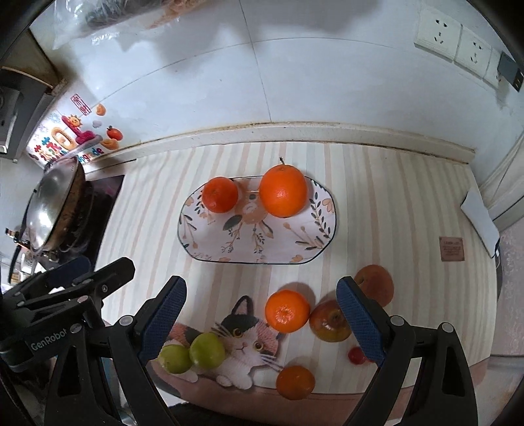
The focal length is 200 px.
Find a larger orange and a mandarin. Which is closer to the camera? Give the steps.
Larger orange: at (284, 192), depth: about 28.7 cm
Mandarin: at (219, 195), depth: about 33.4 cm
Depths: 28.7 < 33.4
Closer: larger orange
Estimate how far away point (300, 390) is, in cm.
20.0
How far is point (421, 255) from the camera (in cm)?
27.4
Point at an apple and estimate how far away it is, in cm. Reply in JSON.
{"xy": [329, 324], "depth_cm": 22.6}
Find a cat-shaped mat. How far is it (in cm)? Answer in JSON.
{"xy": [242, 344], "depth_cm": 28.4}
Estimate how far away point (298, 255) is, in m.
0.309
